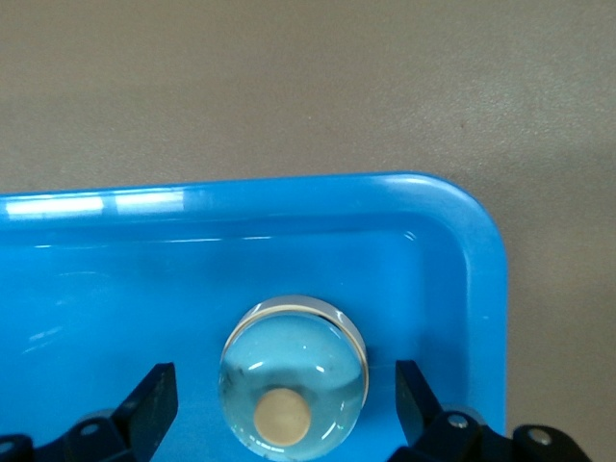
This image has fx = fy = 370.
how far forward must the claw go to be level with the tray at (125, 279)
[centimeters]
1.6 centimeters
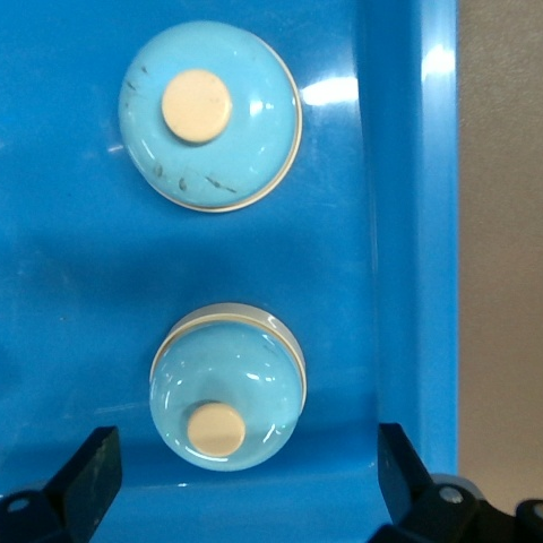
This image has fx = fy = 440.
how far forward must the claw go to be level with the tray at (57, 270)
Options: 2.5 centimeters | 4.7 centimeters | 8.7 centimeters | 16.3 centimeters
2.5 centimeters
